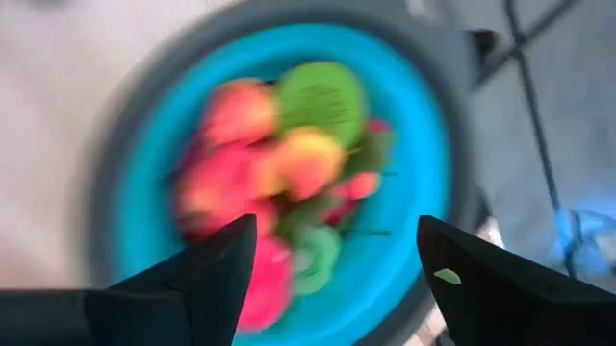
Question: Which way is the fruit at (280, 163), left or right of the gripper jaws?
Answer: left

